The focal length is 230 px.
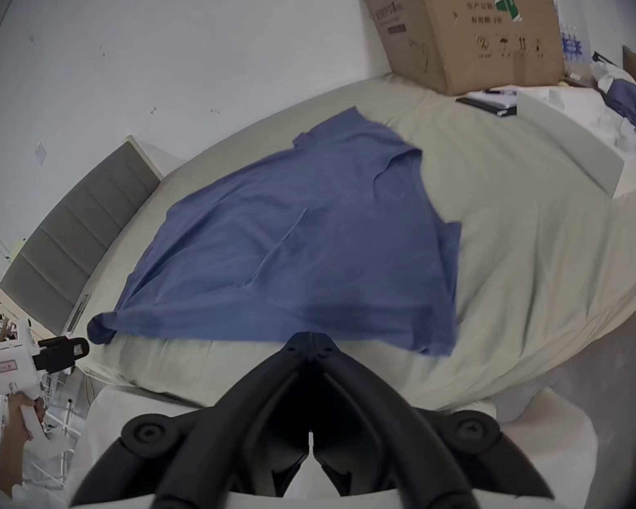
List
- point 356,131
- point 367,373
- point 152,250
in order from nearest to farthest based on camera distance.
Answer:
point 367,373 < point 356,131 < point 152,250

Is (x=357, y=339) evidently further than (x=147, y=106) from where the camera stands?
No

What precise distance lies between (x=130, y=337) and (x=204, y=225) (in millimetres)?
269

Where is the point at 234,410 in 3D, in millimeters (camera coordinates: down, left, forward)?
(46, 23, 55)

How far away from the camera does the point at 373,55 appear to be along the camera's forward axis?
32.20 inches

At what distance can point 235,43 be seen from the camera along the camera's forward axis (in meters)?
0.747

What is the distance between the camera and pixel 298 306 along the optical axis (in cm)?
22.3

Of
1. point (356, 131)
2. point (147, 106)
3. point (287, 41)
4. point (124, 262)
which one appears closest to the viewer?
point (356, 131)

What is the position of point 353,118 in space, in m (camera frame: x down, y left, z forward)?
(-0.329, -0.090, 0.500)

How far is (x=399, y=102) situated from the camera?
521mm

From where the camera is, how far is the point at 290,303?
0.746ft

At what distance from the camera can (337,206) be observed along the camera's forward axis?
0.325 m

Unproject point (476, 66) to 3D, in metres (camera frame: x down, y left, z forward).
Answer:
(-0.488, -0.436, 0.388)

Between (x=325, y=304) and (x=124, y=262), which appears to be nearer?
(x=325, y=304)

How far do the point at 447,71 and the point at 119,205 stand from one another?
1.495 m

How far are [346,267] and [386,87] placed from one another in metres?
0.775

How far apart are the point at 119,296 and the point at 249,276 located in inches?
17.26

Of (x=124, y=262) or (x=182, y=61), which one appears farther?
(x=182, y=61)

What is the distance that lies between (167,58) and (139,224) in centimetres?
88.8

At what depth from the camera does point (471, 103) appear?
393 mm

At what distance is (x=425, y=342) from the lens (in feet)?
0.543

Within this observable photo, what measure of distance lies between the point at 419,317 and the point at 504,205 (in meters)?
0.179

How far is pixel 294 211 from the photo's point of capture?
352 millimetres
